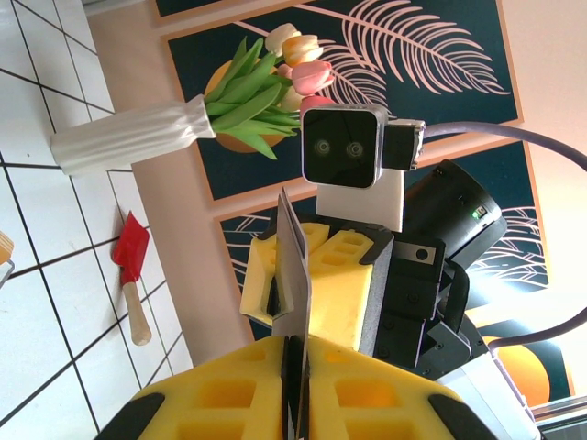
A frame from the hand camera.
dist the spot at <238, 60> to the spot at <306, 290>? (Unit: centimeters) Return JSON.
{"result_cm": 40.2}

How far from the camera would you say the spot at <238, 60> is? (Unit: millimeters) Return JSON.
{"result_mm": 420}

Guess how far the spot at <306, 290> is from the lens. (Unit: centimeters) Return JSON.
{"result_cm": 7.8}

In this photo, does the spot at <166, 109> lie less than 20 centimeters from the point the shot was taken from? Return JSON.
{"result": false}

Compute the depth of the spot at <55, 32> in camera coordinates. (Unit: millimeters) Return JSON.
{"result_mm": 488}

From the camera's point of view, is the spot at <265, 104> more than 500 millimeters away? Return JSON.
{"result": false}

